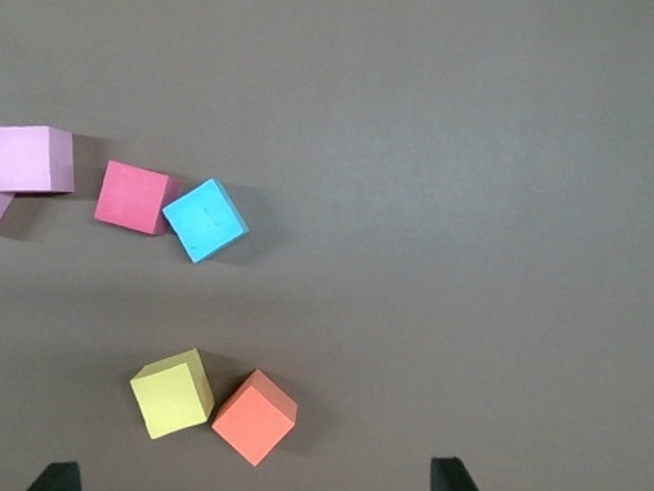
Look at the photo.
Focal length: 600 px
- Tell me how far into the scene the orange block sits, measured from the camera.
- 58 centimeters
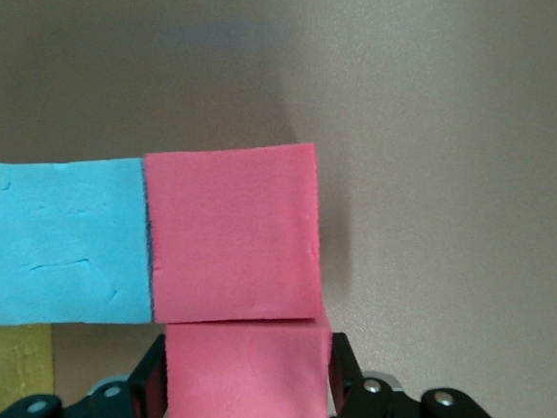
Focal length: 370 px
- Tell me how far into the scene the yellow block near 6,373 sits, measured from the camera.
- 15 centimeters
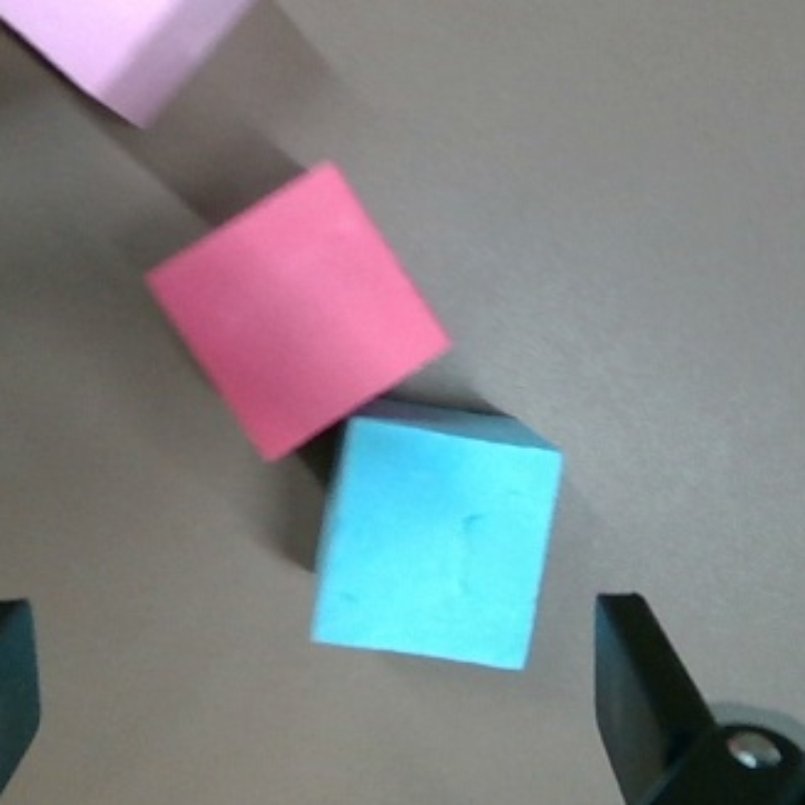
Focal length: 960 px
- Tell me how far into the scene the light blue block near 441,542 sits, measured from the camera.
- 26 centimeters
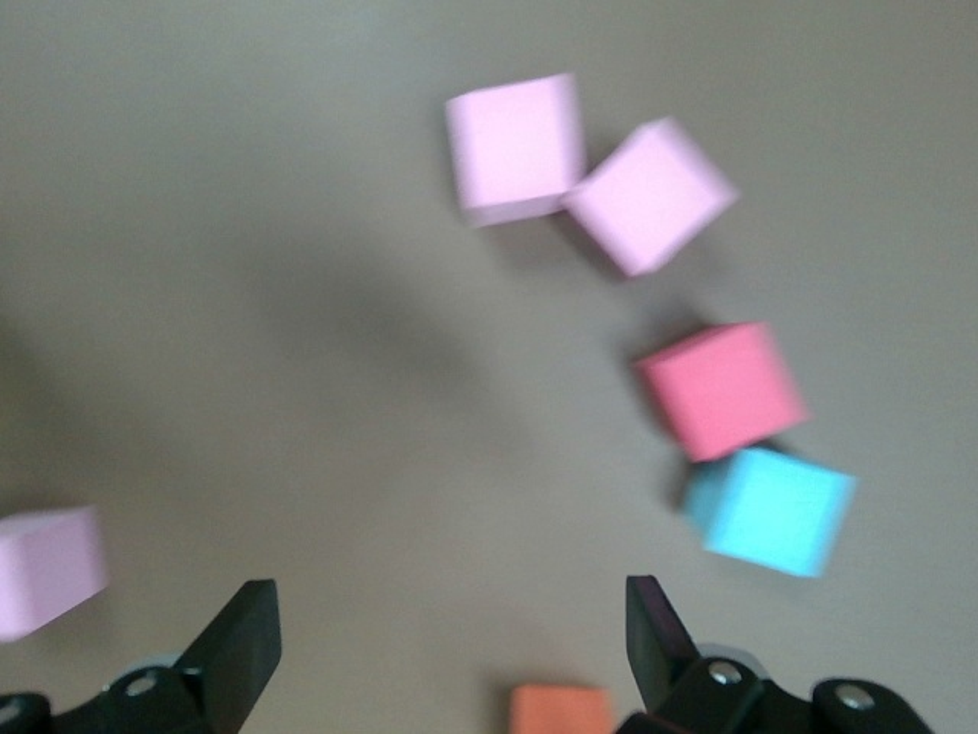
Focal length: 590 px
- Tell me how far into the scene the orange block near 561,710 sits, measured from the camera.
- 37 centimeters
